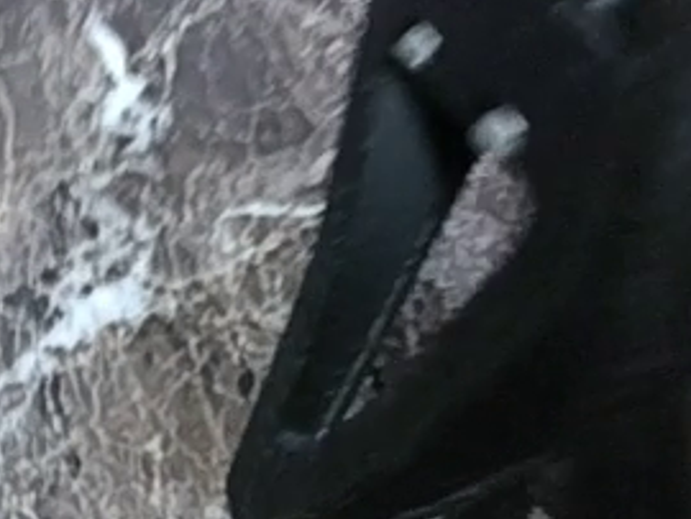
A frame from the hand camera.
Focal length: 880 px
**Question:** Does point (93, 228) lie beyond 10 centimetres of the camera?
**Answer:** yes

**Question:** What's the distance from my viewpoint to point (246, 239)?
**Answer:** 15.6 centimetres

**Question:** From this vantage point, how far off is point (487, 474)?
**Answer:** 8.2 centimetres

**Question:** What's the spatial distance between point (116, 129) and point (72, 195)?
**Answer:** 1.7 centimetres

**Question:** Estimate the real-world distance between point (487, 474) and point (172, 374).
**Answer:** 7.1 centimetres

